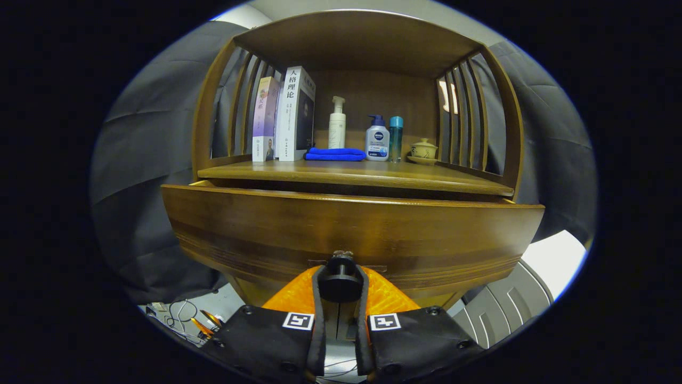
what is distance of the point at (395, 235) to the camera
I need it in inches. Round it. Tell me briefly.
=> Approximately 6 inches.
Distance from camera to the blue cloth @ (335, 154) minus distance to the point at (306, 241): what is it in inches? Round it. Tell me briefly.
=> My estimate is 9 inches.
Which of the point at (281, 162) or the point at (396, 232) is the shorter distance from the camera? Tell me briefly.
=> The point at (396, 232) is closer to the camera.
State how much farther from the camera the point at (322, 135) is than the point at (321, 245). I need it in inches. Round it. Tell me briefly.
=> 14 inches behind.
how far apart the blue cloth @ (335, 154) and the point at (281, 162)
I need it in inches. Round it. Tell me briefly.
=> approx 5 inches
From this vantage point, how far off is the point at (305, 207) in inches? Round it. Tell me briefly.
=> It's about 5 inches away.
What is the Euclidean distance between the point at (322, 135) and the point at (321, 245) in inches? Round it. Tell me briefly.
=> Roughly 18 inches.
